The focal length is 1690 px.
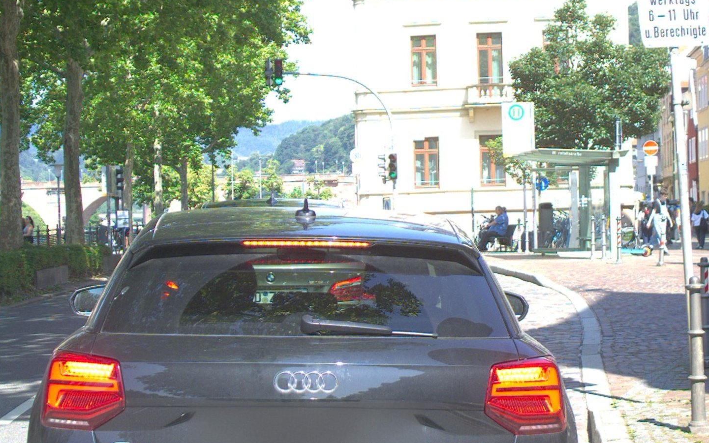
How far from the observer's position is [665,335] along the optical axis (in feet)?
57.8

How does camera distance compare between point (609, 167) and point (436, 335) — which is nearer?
point (436, 335)

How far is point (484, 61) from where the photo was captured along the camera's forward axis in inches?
2708

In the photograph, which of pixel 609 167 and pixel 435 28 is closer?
pixel 609 167

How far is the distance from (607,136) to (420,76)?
2624 cm

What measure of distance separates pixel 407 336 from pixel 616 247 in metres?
28.3

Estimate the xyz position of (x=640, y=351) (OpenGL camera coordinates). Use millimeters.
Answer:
(2676, -1204, -15780)

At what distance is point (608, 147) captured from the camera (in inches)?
1717

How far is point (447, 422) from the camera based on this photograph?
4.87 meters

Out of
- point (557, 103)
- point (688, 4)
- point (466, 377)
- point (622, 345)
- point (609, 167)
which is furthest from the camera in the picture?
point (557, 103)

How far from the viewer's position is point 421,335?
531 cm

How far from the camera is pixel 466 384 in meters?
4.95

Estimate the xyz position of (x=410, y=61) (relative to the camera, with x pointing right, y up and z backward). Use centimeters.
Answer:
(230, 650, -6913)

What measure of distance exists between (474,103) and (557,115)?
25.5 m

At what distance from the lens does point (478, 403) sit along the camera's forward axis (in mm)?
4917

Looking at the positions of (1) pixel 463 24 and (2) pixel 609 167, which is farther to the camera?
(1) pixel 463 24

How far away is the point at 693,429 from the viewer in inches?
390

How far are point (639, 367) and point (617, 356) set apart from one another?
99 centimetres

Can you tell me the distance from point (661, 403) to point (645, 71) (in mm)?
32236

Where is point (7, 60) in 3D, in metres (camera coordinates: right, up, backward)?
(-8.34, 3.86, -40.48)

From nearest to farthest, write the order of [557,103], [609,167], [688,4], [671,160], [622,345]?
[688,4], [622,345], [609,167], [557,103], [671,160]

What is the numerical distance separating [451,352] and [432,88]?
64.2 metres

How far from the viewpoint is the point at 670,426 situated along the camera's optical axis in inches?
400
